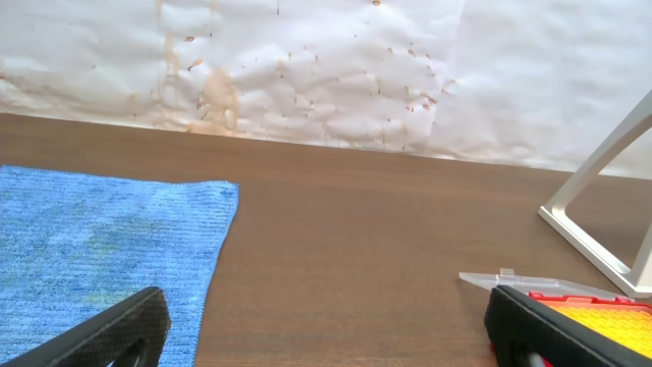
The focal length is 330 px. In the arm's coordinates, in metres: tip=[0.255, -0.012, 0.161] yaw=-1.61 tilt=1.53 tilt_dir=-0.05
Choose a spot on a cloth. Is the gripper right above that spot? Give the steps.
Cloth: pixel (102, 245)
Going straight down, the gripper lands: below the picture
Gap right in the picture ≈ -0.207 m
Gap up in the picture ≈ 0.177 m
Picture right, in the arm's axes = (cos(yaw), sin(yaw)) = (cos(-1.61), sin(-1.61)) = (-0.039, -0.999)
Picture up, in the arm's axes = (-sin(yaw), cos(yaw)) = (0.999, -0.039)
Move = gap right × picture right + gap up × picture up = -0.207 × (-0.039, -0.999) + 0.177 × (0.999, -0.039) = (0.185, 0.200) m
Target = tip + move = (0.255, -0.012) + (0.185, 0.200) = (0.440, 0.188) m
Distance to move = √(0.185² + 0.200²) = 0.272 m
Lined up (within 0.02 m)? 0.272 ≥ 0.02, so no
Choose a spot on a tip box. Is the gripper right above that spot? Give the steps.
Tip box: pixel (597, 313)
Going straight down, the gripper lands: below the picture
Gap right in the picture ≈ 0.237 m
Gap up in the picture ≈ 0.129 m
Picture right, in the arm's axes = (cos(yaw), sin(yaw)) = (cos(-1.61), sin(-1.61)) = (-0.039, -0.999)
Picture up, in the arm's axes = (-sin(yaw), cos(yaw)) = (0.999, -0.039)
Move = gap right × picture right + gap up × picture up = 0.237 × (-0.039, -0.999) + 0.129 × (0.999, -0.039) = (0.120, -0.242) m
Target = tip + move = (0.255, -0.012) + (0.120, -0.242) = (0.375, -0.254) m
Distance to move = √(0.120² + (-0.242)²) = 0.270 m
Lined up (within 0.02 m)? 0.270 ≥ 0.02, so no
